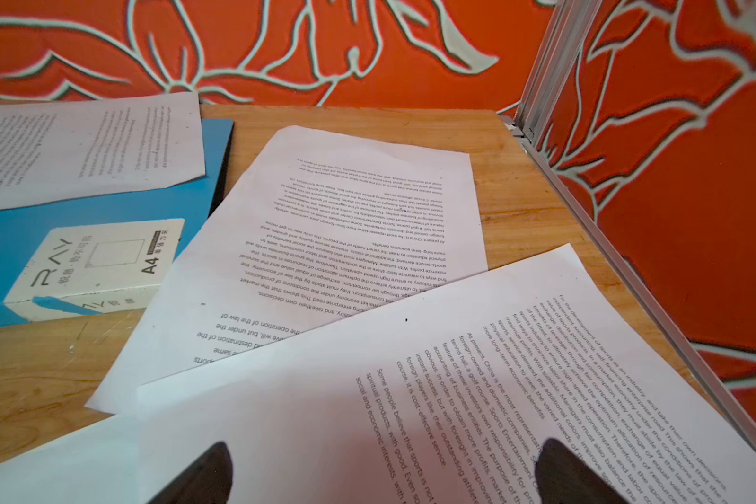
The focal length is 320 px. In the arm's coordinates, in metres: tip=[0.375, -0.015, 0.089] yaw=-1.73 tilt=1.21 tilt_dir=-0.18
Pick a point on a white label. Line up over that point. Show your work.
White label: pixel (95, 269)
Where the gripper would land: (372, 503)
Offset right in the image ≈ -0.175 m
Offset up in the image ≈ 0.110 m
Image right, in the arm's axes = (cos(yaw), sin(yaw)) = (cos(-1.73), sin(-1.73)) = (-0.159, -0.987)
Image up, in the arm's axes = (-sin(yaw), cos(yaw)) = (0.987, -0.159)
Move = offset right · image right + offset up · image up = -0.175 · (-0.159, -0.987) + 0.110 · (0.987, -0.159) = (0.136, 0.155) m
Target = tip + move = (0.375, -0.015) + (0.136, 0.155) = (0.511, 0.140) m
Length of the move = √(0.136² + 0.155²) = 0.206 m
Lined up before the move (within 0.02 m)? 0.206 ≥ 0.02, so no
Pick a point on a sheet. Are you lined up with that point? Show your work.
Sheet: pixel (344, 225)
Where the gripper would land: (372, 503)
Offset right in the image ≈ -0.027 m
Offset up in the image ≈ 0.180 m
Image right, in the arm's axes = (cos(yaw), sin(yaw)) = (cos(-1.73), sin(-1.73)) = (-0.159, -0.987)
Image up, in the arm's axes = (-sin(yaw), cos(yaw)) = (0.987, -0.159)
Move = offset right · image right + offset up · image up = -0.027 · (-0.159, -0.987) + 0.180 · (0.987, -0.159) = (0.182, -0.002) m
Target = tip + move = (0.375, -0.015) + (0.182, -0.002) = (0.557, -0.017) m
Length of the move = √(0.182² + (-0.002)²) = 0.182 m
Lined up (within 0.02 m)? 0.182 ≥ 0.02, so no
